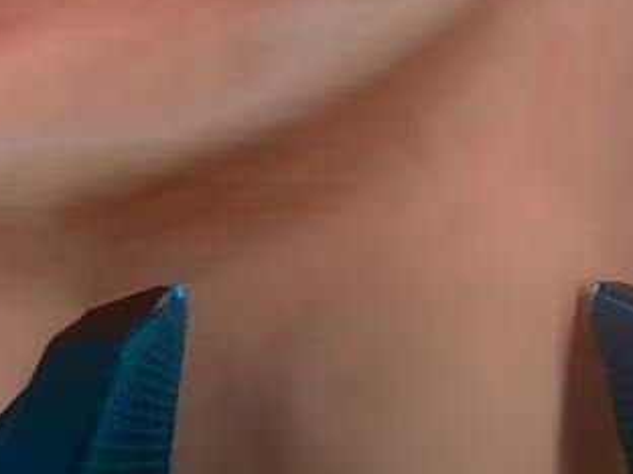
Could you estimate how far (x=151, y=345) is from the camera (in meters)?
0.084

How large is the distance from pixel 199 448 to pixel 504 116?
60 millimetres

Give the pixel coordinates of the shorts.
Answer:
(347, 112)

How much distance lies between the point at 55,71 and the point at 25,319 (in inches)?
1.34

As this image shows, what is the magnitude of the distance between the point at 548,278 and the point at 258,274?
0.038m

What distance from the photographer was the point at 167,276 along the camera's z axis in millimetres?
102

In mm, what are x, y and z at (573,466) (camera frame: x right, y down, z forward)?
(31, 28, 95)

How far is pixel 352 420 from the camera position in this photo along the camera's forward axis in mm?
95

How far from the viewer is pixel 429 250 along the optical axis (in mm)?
107

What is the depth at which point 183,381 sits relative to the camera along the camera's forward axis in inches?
3.86

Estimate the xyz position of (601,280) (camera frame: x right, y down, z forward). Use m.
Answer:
(0.038, 0.006, 0.105)

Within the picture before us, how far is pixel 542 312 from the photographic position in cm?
10.4

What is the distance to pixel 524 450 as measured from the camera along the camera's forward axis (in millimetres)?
96

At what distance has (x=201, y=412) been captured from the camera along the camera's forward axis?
0.097m
